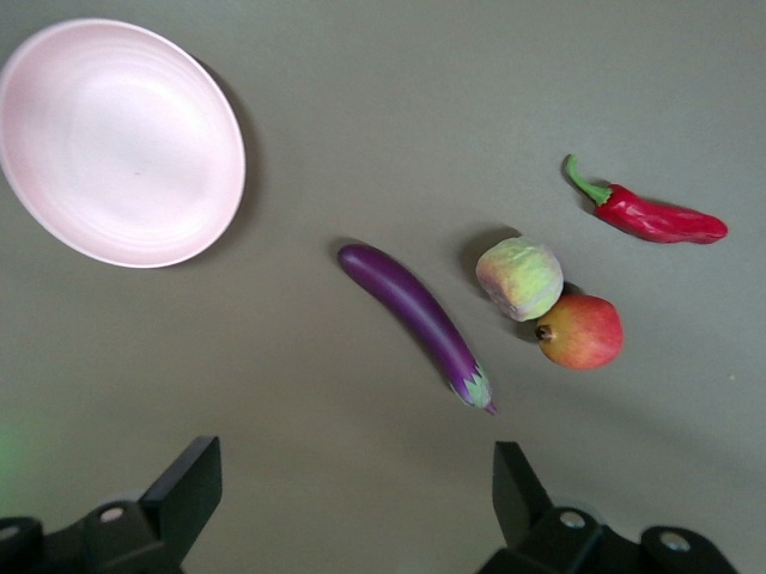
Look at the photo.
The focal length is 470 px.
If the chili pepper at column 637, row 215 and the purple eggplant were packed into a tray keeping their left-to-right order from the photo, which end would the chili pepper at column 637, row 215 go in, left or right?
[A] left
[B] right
B
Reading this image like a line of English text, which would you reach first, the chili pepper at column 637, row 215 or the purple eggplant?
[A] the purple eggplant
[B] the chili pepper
A
